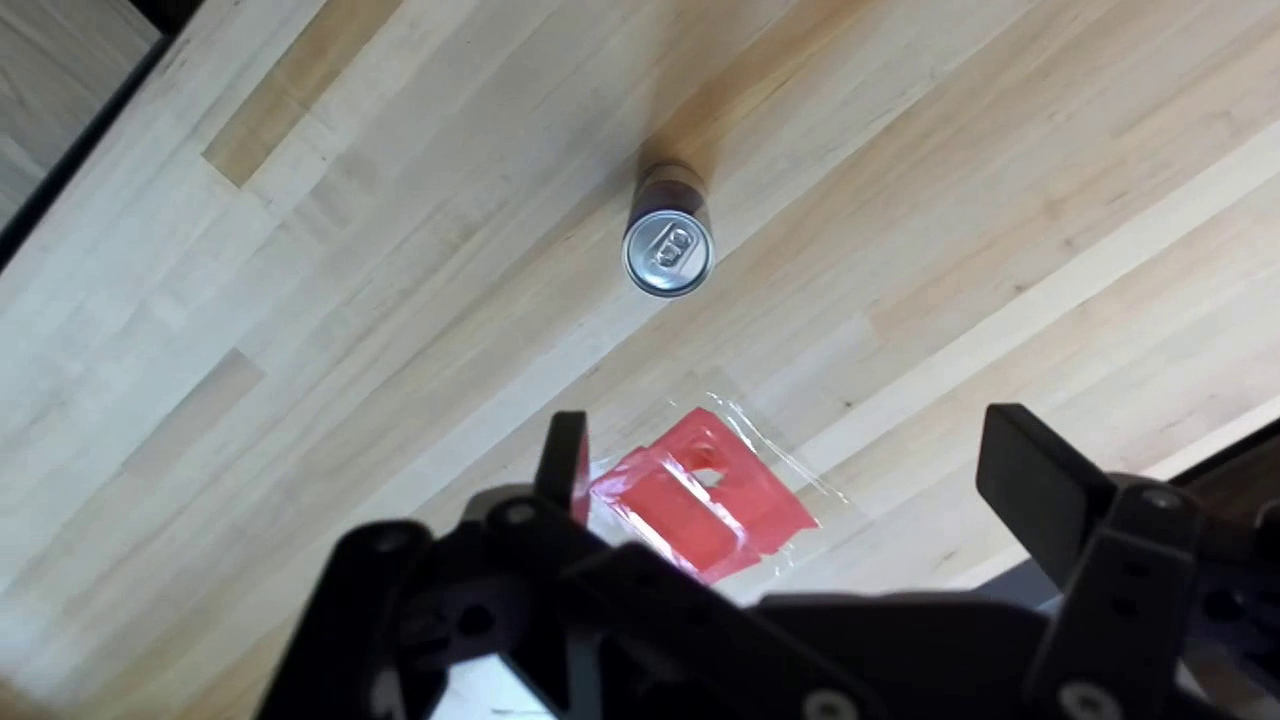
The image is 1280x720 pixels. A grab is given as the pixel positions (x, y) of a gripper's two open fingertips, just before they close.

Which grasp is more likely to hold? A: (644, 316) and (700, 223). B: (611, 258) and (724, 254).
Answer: B

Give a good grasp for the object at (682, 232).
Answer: [[607, 235], [728, 240]]

